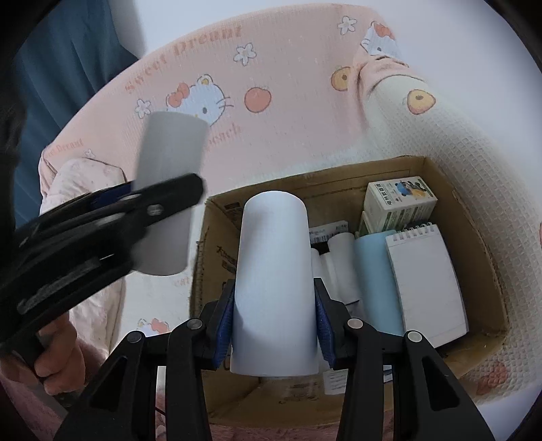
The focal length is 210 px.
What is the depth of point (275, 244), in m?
0.109
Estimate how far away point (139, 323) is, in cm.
36.5
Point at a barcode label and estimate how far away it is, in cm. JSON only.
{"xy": [322, 233], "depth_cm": 29.0}
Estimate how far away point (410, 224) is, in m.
0.217
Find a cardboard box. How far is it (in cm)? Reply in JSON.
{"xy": [332, 195], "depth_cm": 24.6}
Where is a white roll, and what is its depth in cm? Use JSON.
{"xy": [273, 339], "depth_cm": 8.2}
